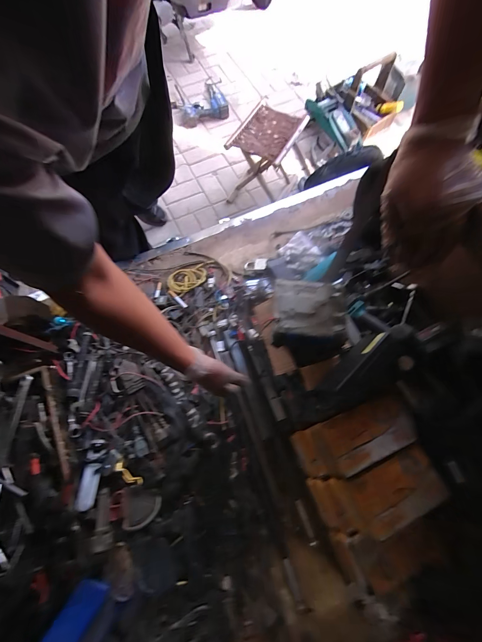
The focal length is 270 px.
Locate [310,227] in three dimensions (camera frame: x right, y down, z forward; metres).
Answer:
(0.237, -0.321, 0.940)

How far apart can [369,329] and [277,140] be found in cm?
88.1

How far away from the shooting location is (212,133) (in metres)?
1.514

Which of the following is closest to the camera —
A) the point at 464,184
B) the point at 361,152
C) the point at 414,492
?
the point at 464,184

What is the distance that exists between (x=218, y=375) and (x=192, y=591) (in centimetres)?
48.1

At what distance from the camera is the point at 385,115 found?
1.398m

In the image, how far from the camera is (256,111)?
1.157 metres

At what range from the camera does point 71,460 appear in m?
0.607

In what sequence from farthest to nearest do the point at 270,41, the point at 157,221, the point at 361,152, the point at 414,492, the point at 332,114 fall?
the point at 270,41, the point at 332,114, the point at 157,221, the point at 361,152, the point at 414,492

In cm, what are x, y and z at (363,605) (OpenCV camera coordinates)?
(24.6, 57.5, 55.4)

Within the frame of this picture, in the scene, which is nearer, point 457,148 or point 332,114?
point 457,148

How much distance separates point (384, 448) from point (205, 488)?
40.2 cm

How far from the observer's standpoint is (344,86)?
56.14 inches

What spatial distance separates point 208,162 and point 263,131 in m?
0.387

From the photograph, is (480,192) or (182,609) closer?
(480,192)

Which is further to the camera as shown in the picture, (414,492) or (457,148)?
(414,492)

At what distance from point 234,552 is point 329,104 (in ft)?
6.053

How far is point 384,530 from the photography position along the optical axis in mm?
471

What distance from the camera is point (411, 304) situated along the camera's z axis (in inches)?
28.33

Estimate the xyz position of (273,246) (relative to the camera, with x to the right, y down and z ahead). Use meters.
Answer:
(0.105, -0.242, 0.892)

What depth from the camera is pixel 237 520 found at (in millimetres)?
628

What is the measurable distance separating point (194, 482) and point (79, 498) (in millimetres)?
241

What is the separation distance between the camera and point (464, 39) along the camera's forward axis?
0.240 meters
